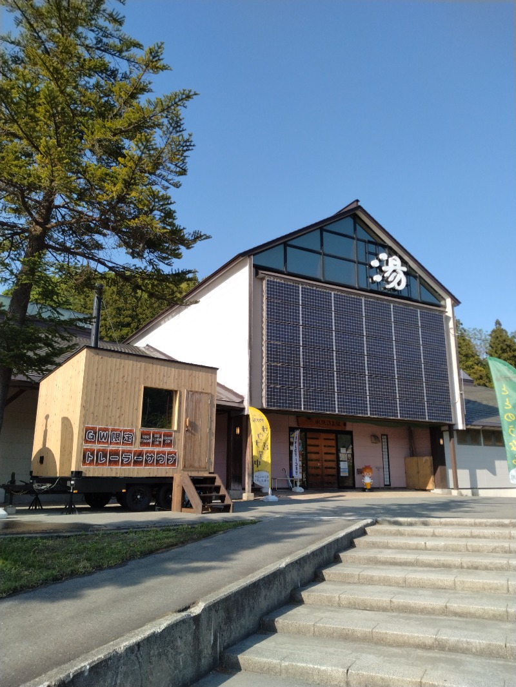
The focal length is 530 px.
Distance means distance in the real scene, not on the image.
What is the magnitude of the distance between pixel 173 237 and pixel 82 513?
6650 mm

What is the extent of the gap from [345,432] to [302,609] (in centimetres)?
1814

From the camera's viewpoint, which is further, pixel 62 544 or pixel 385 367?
pixel 385 367

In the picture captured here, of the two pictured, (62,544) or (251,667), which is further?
(62,544)

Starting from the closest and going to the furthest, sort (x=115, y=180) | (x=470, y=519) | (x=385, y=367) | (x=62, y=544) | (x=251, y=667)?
(x=251, y=667)
(x=62, y=544)
(x=470, y=519)
(x=115, y=180)
(x=385, y=367)

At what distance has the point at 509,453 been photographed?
10281 mm

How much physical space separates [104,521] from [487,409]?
21808 millimetres

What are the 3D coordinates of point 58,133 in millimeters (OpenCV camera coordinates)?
(-4246, -4466, 11258)

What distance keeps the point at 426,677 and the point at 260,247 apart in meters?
16.1

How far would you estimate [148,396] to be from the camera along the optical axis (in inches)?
492

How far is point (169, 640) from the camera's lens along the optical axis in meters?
3.81

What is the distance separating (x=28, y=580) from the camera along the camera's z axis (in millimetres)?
4934

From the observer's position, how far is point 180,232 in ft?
42.6

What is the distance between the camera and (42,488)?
11227mm

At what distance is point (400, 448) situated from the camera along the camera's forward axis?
2469cm

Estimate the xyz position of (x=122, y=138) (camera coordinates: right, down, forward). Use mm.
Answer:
(-3201, -4843, 12477)

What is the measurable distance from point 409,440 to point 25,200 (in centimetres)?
1953

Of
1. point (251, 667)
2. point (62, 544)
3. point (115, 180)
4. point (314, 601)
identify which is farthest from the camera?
point (115, 180)

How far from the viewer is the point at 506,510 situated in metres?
12.0

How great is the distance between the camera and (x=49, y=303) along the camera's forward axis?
12.4 meters

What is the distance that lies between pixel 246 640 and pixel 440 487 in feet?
65.6

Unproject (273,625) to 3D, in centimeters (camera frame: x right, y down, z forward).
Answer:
(14, 268, 502)

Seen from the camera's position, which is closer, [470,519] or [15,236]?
[470,519]
